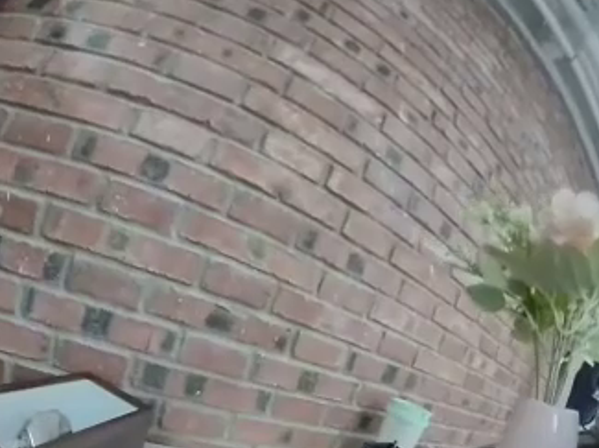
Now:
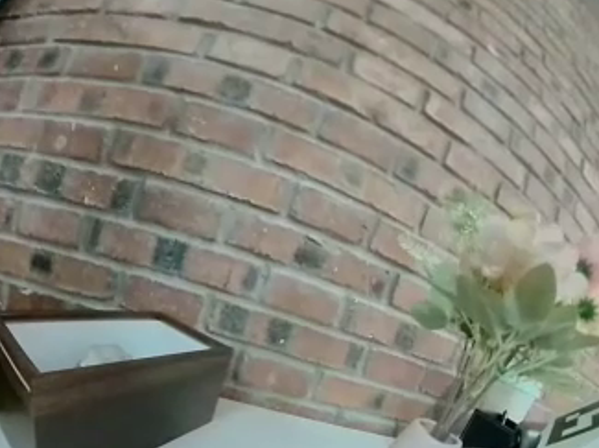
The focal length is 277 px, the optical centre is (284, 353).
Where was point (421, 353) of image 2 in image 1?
[322, 394]
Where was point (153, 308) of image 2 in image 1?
[83, 368]
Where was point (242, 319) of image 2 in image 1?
[162, 376]
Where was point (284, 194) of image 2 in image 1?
[197, 268]
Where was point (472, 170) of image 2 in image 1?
[368, 235]
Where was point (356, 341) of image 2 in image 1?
[264, 389]
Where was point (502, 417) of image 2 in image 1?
[391, 447]
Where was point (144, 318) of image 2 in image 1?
[77, 378]
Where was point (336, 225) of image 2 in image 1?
[242, 294]
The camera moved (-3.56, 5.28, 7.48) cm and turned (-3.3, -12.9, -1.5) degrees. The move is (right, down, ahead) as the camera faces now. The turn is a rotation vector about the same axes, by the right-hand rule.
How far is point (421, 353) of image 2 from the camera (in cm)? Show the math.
Match in image 1: (322, 394)
Lens distortion: too large to triangulate
Depth ≈ 42.6 cm
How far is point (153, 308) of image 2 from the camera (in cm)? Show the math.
Match in image 1: (83, 368)
Lens distortion: too large to triangulate
Depth ≈ 34.4 cm
